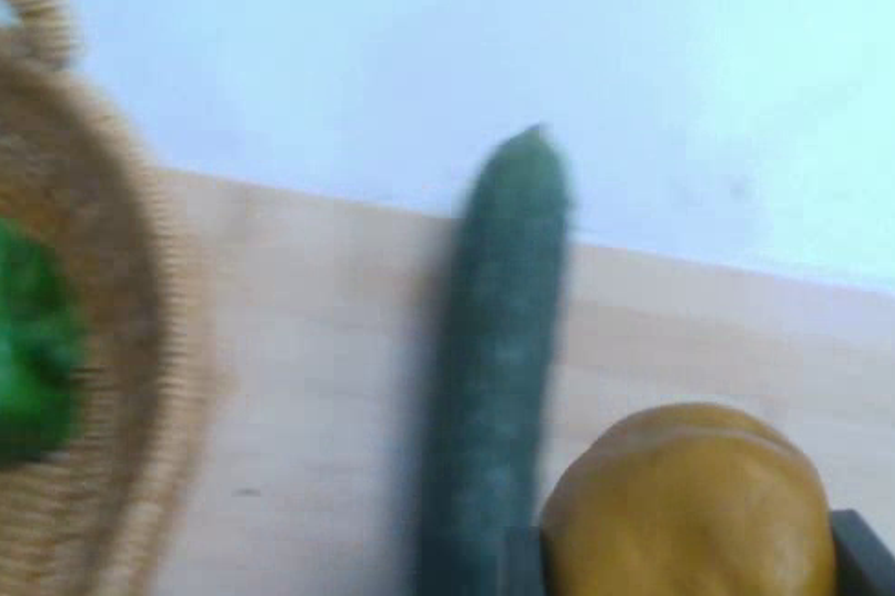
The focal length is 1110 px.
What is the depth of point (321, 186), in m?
0.407
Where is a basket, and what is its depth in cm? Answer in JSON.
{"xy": [22, 563], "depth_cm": 35.5}
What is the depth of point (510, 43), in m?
0.424
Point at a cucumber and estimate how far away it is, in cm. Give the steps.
Position in the image: (499, 316)
Edges: (429, 381), (544, 396)
Size in the image = √((544 - 429)² + (396 - 381)²) = 116 px
Real size ≈ 4.0 cm
Distance from the camera = focal length · real size / size in the image = 1110 · 4.0 / 116 = 38.3 cm
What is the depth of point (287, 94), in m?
0.418
